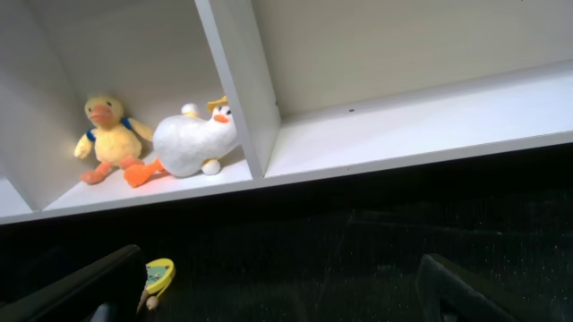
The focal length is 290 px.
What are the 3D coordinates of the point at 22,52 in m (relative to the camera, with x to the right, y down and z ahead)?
(-0.346, -0.148, 0.385)

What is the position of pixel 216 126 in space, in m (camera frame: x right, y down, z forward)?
(-0.080, -0.043, 0.340)

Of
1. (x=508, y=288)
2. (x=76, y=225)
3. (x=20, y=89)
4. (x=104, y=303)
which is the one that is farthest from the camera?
(x=76, y=225)

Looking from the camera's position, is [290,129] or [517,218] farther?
[290,129]

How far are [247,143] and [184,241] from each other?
0.185 metres

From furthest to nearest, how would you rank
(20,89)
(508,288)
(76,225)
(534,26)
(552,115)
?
(76,225)
(534,26)
(20,89)
(552,115)
(508,288)

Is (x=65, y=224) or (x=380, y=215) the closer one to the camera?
(x=380, y=215)

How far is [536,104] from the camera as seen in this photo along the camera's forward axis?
0.328m

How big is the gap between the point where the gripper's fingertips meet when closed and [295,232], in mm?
270

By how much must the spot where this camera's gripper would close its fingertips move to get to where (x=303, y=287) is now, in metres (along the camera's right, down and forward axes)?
(0.018, 0.092, 0.191)

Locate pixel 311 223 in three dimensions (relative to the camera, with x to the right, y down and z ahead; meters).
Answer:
(0.033, 0.075, 0.372)

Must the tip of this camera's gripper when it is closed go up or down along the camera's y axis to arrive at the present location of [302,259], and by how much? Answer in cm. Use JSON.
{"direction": "down", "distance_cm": 7.5}

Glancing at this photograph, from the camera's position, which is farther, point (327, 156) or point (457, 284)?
point (327, 156)

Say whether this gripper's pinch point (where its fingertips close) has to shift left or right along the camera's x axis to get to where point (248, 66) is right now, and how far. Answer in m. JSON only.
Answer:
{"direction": "left", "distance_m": 0.043}

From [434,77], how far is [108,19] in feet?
1.584

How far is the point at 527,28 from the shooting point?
0.410m

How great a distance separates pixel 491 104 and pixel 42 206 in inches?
23.45

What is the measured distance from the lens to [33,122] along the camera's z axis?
391 millimetres

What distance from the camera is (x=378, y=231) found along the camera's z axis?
332 millimetres

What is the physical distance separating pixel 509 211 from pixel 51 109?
1.960ft

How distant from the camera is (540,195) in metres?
0.322

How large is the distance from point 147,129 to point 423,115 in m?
0.410

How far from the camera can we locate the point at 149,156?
464mm

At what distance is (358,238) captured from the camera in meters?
0.330

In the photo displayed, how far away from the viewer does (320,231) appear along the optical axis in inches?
13.96

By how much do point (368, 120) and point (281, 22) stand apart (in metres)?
0.187

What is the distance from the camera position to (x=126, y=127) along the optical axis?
45.7cm
